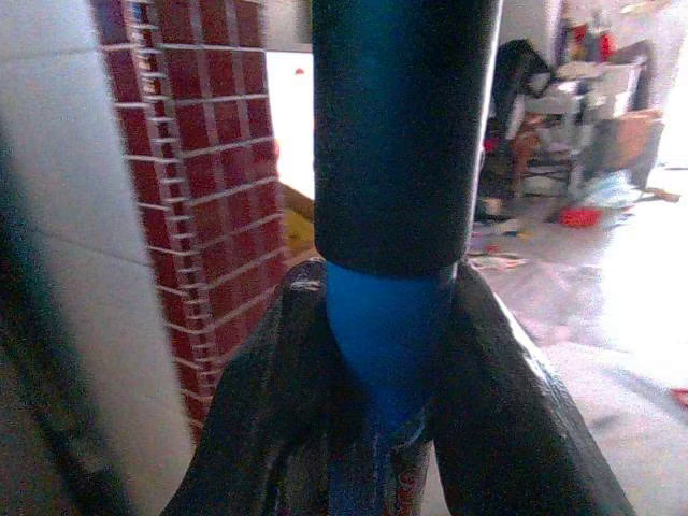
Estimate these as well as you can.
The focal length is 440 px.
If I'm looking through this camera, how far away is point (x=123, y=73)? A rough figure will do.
Measured from the camera, point (x=123, y=73) is 412 mm away.
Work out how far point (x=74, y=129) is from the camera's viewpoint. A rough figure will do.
In camera coordinates, point (x=74, y=129) has a depth of 511 mm.
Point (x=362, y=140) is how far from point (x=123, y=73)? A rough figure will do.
The straight-line distance between point (x=123, y=73) and point (x=362, y=140) is 442 mm.
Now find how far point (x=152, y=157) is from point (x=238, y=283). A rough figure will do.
Measured point to point, point (x=238, y=283) and point (x=152, y=157) are 178 mm apart.
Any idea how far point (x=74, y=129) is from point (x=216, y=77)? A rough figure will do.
The distance from point (x=74, y=129) to point (x=216, y=77) is 192 mm.
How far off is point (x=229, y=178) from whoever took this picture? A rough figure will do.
The estimated depth of point (x=229, y=178) from the camera is 500 mm.
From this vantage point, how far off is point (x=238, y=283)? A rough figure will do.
The range from the camera to point (x=238, y=283) is 537 mm.
